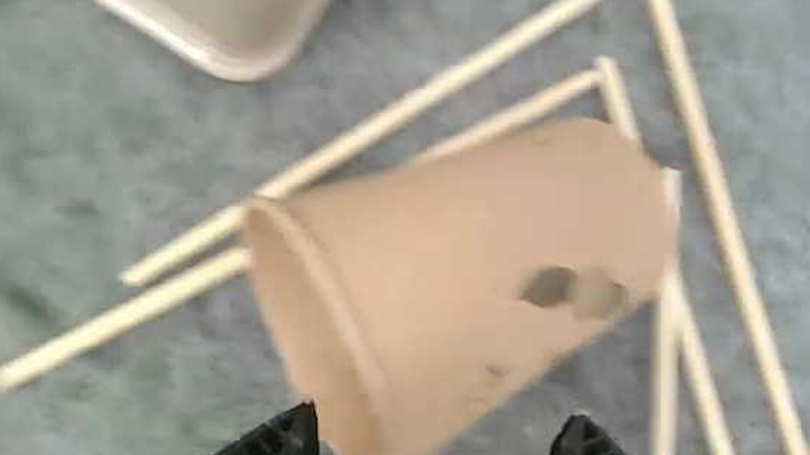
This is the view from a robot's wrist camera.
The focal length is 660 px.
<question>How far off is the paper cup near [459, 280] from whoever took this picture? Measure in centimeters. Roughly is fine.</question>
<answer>Roughly 13 centimeters</answer>
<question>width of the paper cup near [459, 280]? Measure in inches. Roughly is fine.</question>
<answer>Roughly 2 inches</answer>
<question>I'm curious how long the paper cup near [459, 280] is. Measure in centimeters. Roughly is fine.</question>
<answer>Roughly 10 centimeters</answer>
